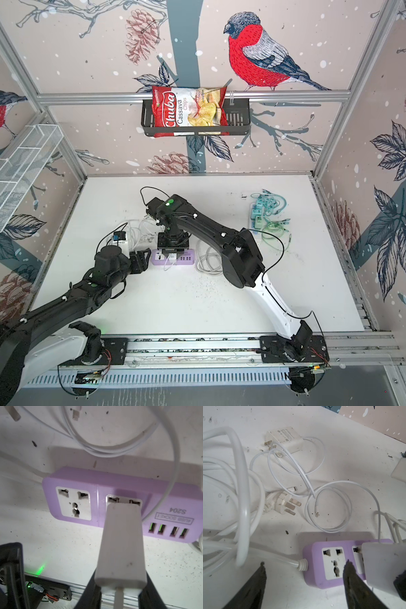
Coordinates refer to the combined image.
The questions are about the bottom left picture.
> Tell me how far into the scene the spot at pixel [142, 595] sits, measured from the camera.
Around 6.6 centimeters.
> Give an estimate of the distance between the spot at pixel [91, 510] and the purple strip at [177, 494].
Just about 8.2 centimeters.
> Estimate how far from the lens the spot at pixel [69, 509] is.
It's 12.8 centimeters away.
> What distance separates the spot at pixel [84, 491] from the camera?
The camera is 11.0 centimeters from the spot at pixel [84, 491].
> Which of the spot at pixel [71, 585] and the spot at pixel [201, 486] is at the greater distance from the camera?
The spot at pixel [71, 585] is more distant.
